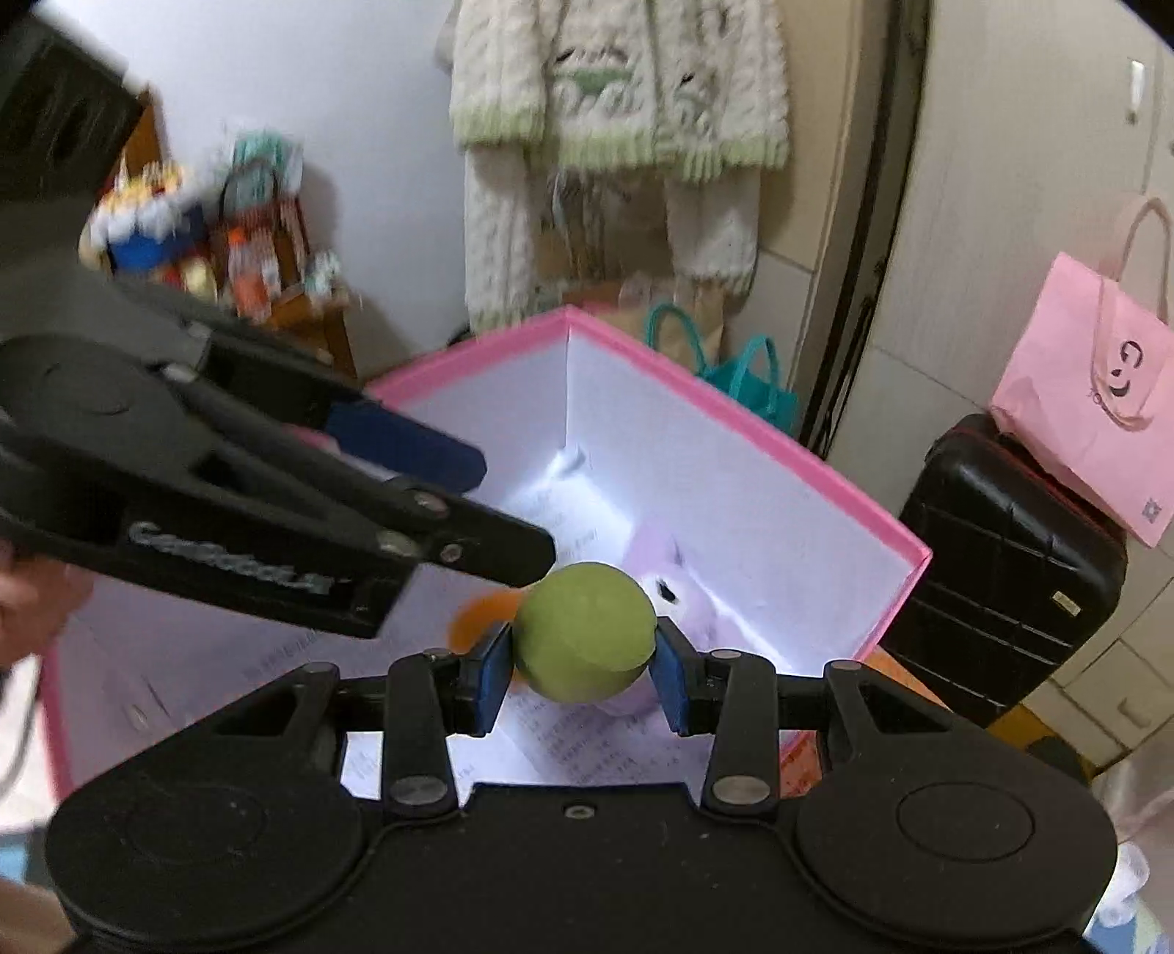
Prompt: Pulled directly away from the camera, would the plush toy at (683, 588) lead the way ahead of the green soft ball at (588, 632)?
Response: Yes.

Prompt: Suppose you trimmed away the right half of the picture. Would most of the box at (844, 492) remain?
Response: No.

